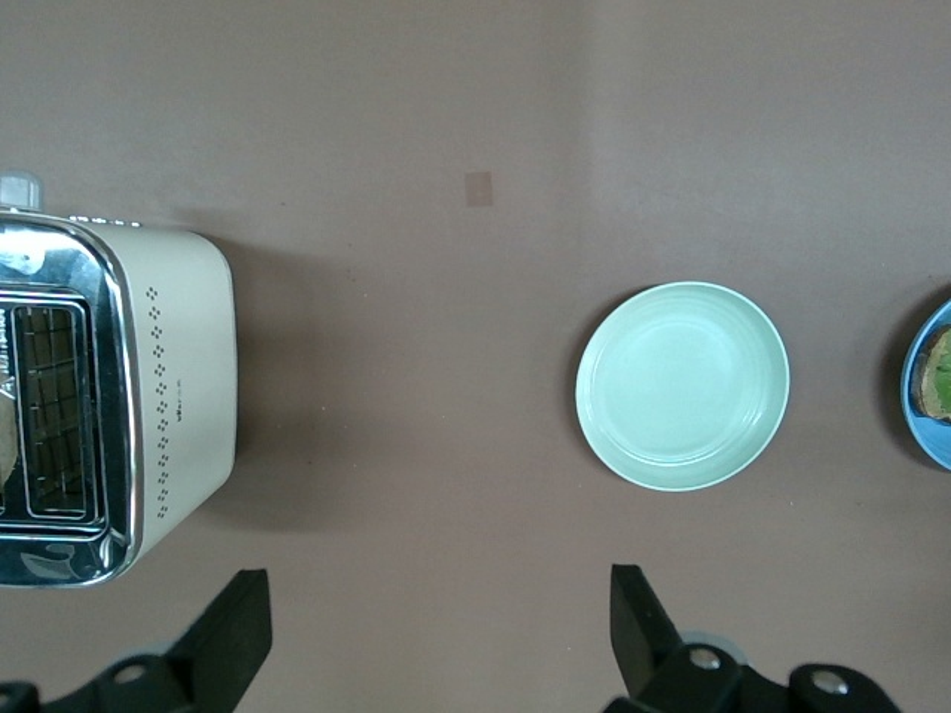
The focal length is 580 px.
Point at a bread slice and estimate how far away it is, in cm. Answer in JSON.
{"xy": [929, 382], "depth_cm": 54.0}
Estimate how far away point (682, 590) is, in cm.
59.2
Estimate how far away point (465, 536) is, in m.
0.578
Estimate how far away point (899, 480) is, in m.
0.575
